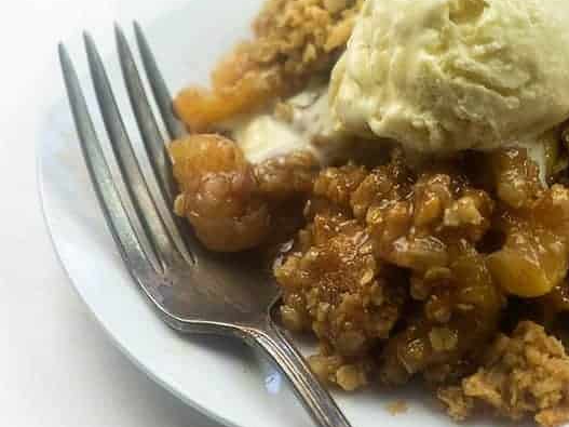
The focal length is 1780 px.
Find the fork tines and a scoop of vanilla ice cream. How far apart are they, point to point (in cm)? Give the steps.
Fork tines: pixel (134, 190), depth ≈ 34.4 cm
Scoop of vanilla ice cream: pixel (474, 37), depth ≈ 31.9 cm
Difference across the image ≈ 7.0 cm
Depth difference = 34.4 - 31.9 = 2.5 cm
Straight-line distance = √(difference across the image² + depth difference²) = √(7.0² + 2.5²) = 7.4 cm
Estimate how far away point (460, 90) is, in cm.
31.8
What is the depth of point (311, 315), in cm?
32.2
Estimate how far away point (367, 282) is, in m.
0.32
